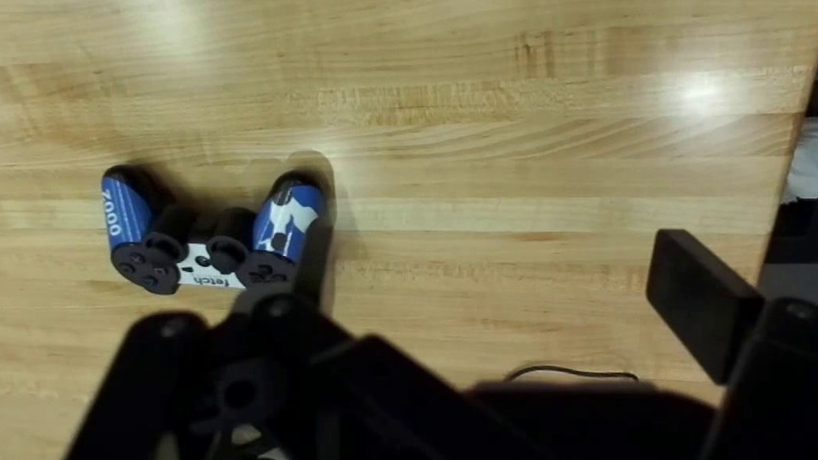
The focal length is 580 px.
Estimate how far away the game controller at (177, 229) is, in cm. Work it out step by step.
True size ≈ 13.7 cm
Opposite edges: (106, 229), (309, 229)
Size in pixels = 309 - 106 = 203 px
Depth = focal length × true size / size in pixels = 580 × 13.7 / 203 = 39.1 cm
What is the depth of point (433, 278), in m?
0.410
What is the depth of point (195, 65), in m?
0.354
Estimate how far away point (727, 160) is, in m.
0.329
